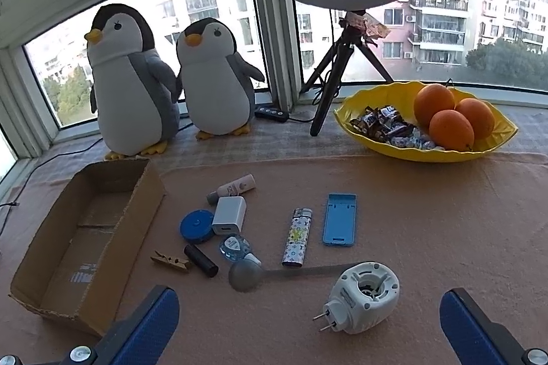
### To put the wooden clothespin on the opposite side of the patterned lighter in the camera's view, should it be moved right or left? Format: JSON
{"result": "right"}

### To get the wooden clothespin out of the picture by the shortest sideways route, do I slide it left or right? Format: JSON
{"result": "left"}

